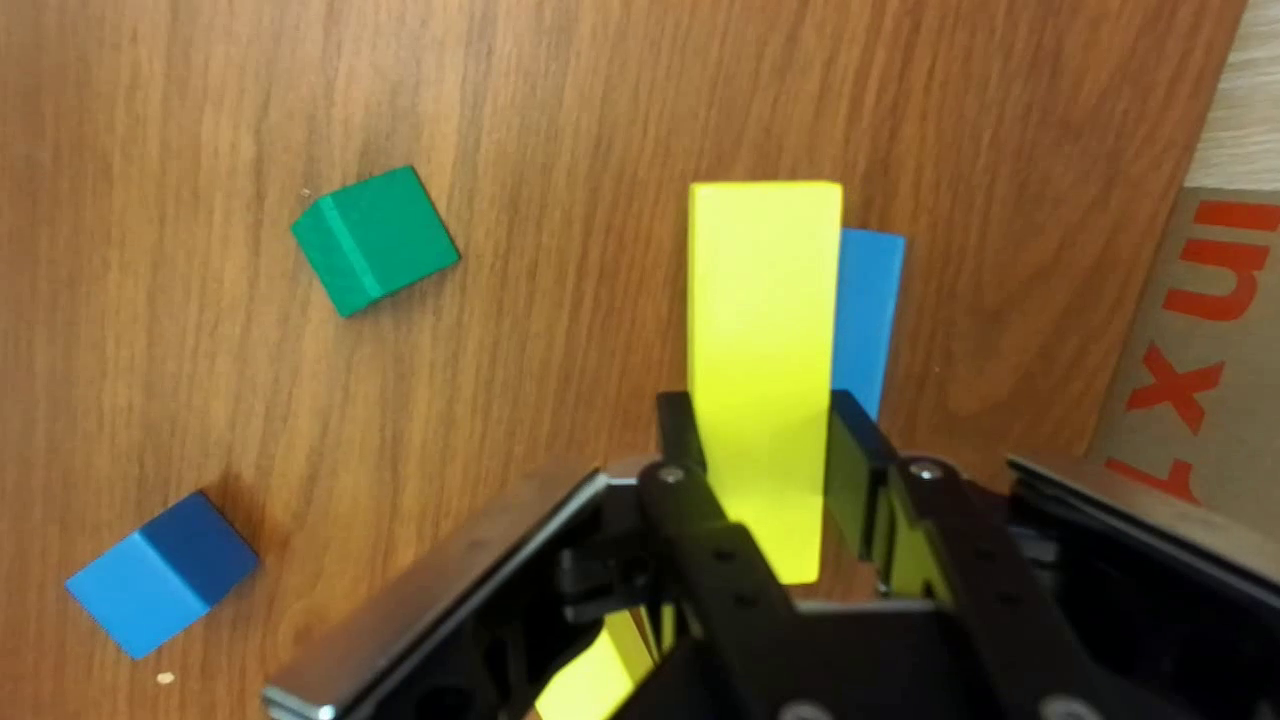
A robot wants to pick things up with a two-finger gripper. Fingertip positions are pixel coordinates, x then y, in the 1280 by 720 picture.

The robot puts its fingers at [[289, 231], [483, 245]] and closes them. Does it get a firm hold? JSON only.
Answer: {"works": false, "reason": "slips"}

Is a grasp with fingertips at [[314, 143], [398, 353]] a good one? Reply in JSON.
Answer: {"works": true}

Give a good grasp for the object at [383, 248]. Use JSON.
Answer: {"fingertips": [[322, 157], [420, 326]]}

